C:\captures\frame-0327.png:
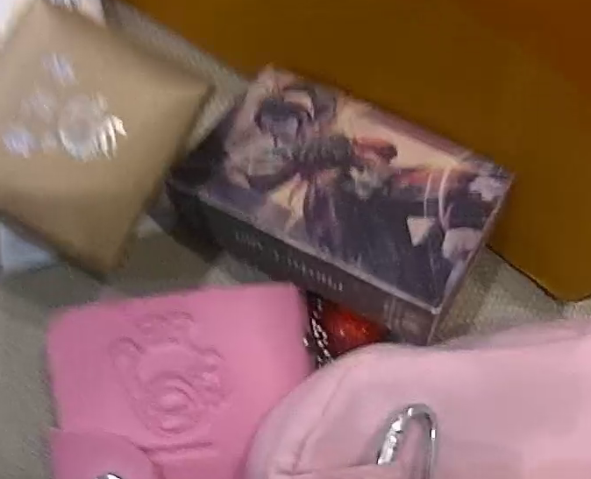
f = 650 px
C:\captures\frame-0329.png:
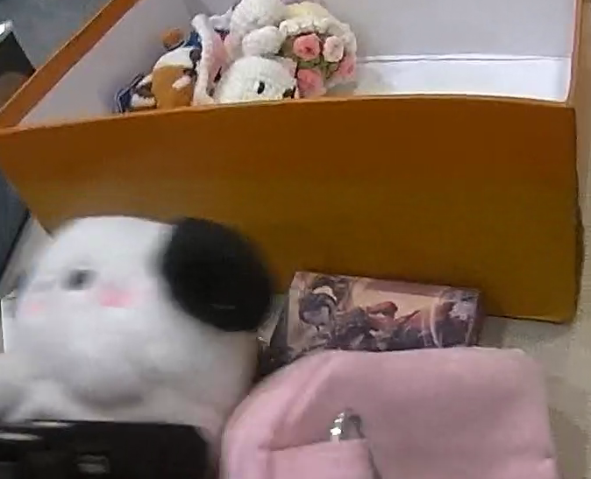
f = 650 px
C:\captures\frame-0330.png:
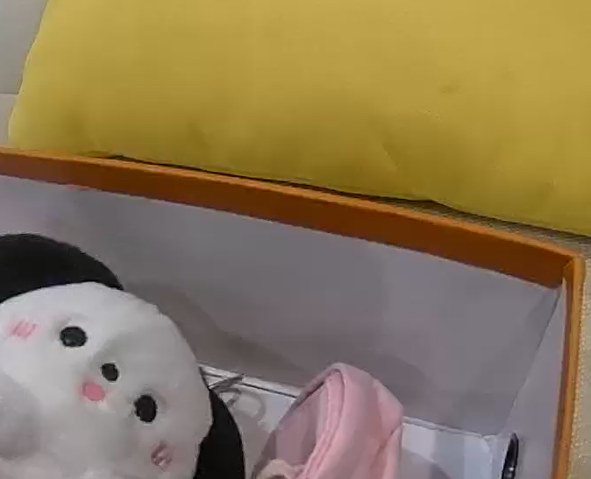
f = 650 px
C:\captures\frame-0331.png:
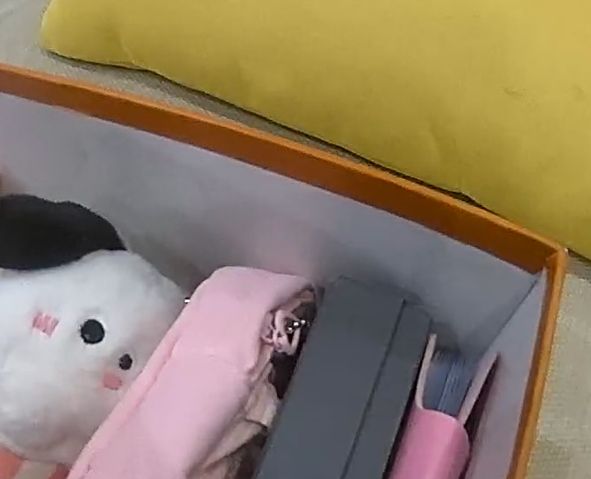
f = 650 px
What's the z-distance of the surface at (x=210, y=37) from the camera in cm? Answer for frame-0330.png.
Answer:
Maybe 31.3 centimetres.
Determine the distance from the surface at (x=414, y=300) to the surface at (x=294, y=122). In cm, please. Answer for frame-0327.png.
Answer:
approx 6.3 centimetres
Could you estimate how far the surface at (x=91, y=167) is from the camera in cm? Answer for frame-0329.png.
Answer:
Around 29.8 centimetres.
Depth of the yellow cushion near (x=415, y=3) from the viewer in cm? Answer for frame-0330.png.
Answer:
Close to 28.9 centimetres.
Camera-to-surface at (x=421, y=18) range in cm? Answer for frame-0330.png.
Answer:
Estimated at 28.8 centimetres.
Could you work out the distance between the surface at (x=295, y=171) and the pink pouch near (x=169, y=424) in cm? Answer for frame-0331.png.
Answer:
Approximately 7.7 centimetres.
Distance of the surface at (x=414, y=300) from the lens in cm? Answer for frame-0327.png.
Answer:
It's 16.4 centimetres away.
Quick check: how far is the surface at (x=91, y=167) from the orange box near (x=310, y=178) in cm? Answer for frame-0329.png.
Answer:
11.0 centimetres
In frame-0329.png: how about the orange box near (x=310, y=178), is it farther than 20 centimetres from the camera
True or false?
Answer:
True.
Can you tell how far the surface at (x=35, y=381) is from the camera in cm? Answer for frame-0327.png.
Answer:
That's 17.9 centimetres.
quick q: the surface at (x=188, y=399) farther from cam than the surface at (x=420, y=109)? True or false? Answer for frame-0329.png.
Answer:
False.
